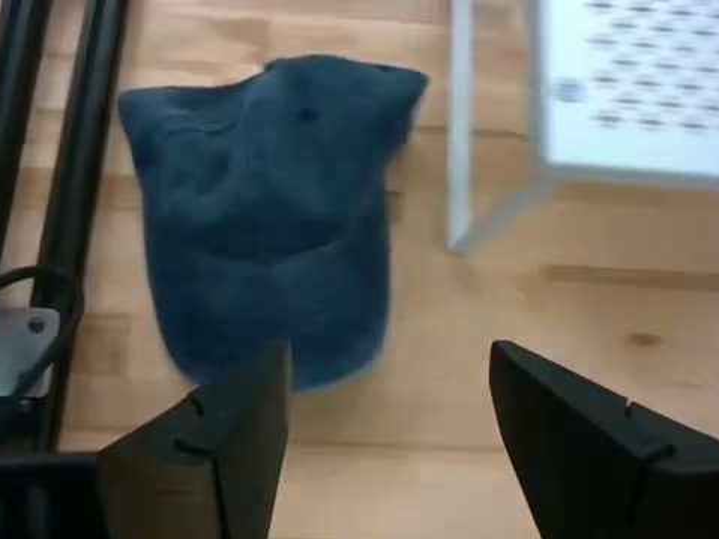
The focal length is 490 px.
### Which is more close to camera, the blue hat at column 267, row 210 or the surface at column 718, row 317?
The blue hat at column 267, row 210

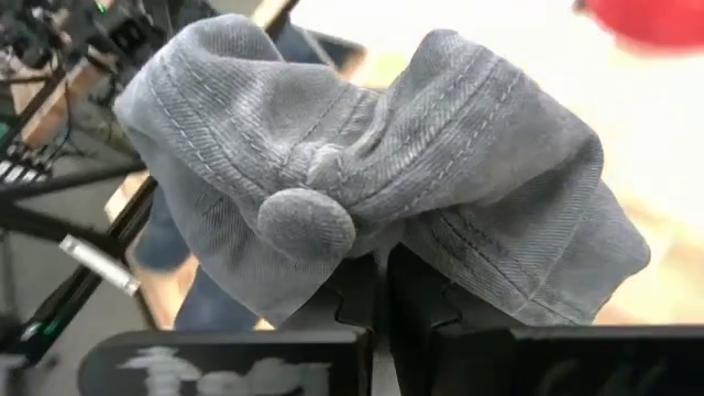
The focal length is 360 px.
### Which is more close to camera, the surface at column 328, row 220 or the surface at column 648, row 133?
The surface at column 328, row 220

